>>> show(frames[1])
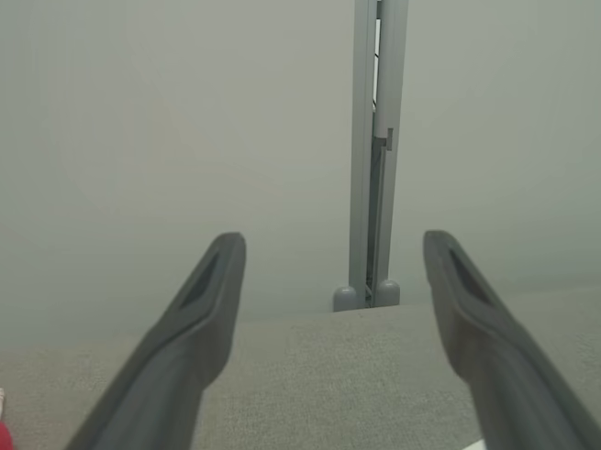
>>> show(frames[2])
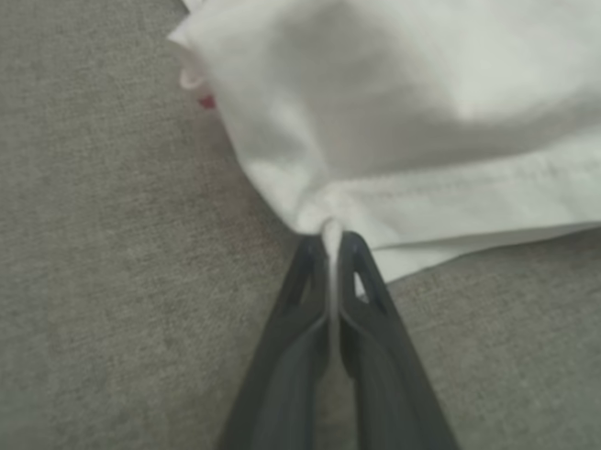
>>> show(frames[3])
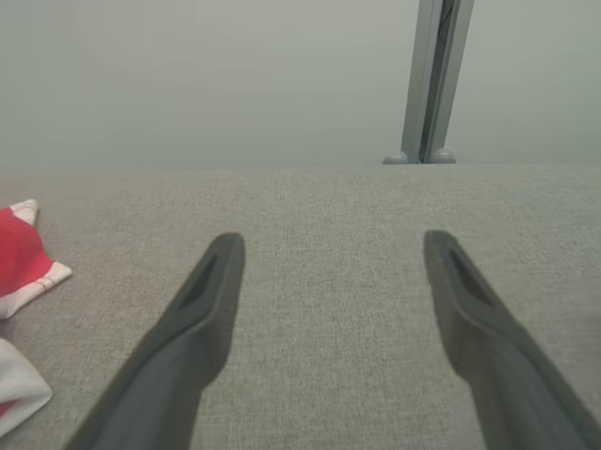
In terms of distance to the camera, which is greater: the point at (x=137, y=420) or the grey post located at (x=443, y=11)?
the grey post located at (x=443, y=11)
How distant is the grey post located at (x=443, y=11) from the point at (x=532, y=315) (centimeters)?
around 49.0 centimeters
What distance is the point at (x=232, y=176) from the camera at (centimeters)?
around 38.3 centimeters
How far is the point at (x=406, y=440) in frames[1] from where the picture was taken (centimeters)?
around 29.0 centimeters
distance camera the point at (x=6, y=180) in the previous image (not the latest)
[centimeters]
around 11.5 centimeters
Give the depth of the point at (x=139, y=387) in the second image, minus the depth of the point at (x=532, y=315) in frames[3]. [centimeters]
-13.1 centimeters
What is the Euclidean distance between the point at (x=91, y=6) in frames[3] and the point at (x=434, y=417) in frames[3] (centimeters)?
around 61.7 centimeters
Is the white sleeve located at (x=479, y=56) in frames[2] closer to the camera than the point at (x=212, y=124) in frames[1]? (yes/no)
yes
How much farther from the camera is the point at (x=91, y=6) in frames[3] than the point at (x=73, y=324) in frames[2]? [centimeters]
47.5 centimeters
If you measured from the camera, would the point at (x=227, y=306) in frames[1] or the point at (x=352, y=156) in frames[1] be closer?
the point at (x=227, y=306) in frames[1]
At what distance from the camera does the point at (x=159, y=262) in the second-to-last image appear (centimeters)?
around 10.8 centimeters
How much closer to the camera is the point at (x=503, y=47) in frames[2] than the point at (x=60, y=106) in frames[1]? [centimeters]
51.9 centimeters
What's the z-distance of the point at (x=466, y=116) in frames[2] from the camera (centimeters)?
around 8.8 centimeters
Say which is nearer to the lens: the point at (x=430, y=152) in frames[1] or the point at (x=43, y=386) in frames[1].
the point at (x=43, y=386) in frames[1]
